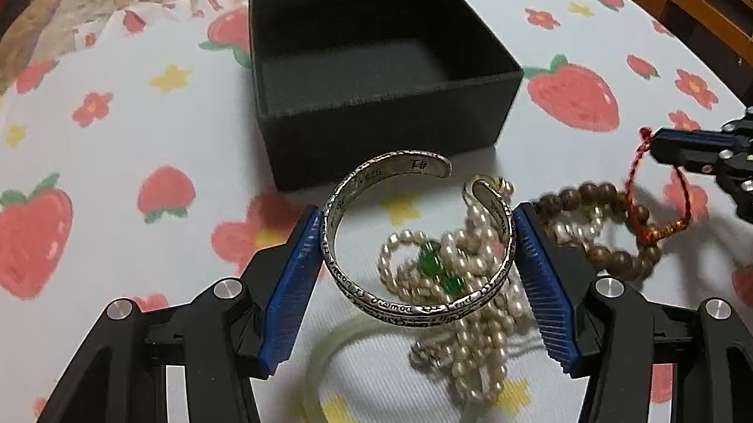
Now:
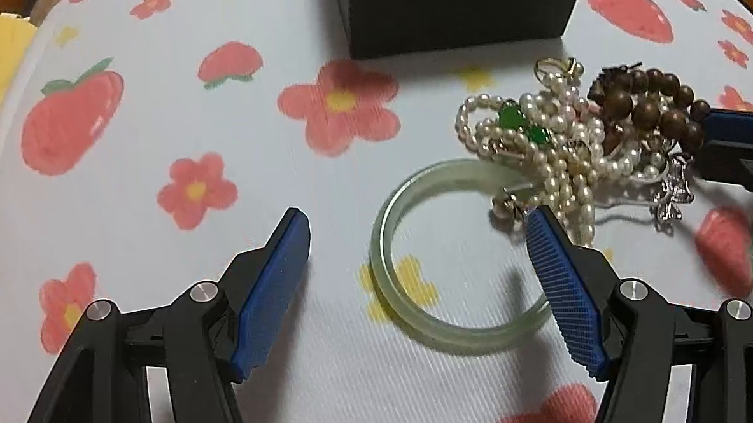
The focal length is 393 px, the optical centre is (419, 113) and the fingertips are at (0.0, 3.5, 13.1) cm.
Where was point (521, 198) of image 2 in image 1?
[435, 350]
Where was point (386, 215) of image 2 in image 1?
[313, 362]
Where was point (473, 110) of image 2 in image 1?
[396, 249]
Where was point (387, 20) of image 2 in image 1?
[311, 153]
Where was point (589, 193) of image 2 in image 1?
[503, 337]
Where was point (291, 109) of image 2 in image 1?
[224, 250]
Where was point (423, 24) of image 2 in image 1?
[345, 159]
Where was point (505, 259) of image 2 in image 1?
[423, 396]
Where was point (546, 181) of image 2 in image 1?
[459, 334]
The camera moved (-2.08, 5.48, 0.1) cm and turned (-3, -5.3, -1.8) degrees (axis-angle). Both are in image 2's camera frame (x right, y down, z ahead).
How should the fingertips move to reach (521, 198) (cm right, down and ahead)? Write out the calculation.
Match in image 1: (435, 350)
Lens distortion: too large to triangulate
Depth ≈ 13.8 cm
Right of the camera ≈ 3.7 cm
Down from the camera ≈ 3.1 cm
From the fingertips = (right, down, depth) - fingertips = (3.7, 3.1, 13.8) - (0.0, 3.5, 13.1) = (3.7, -0.4, 0.7) cm
Between the fingers? maybe
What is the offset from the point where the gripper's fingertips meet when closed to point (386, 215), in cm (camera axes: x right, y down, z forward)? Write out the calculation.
Match in image 1: (313, 362)
Lens distortion: too large to triangulate
Depth ≈ 13.9 cm
Right of the camera = (x - centre x) * depth / focal length = (386 - 419) * 13.9 / 393 = -1.2 cm
Down from the camera = (y - centre y) * depth / focal length = (215 - 113) * 13.9 / 393 = 3.6 cm
From the fingertips = (right, down, depth) - fingertips = (-1.2, 3.6, 13.9) - (0.0, 3.5, 13.1) = (-1.2, 0.1, 0.8) cm
Between the fingers? maybe
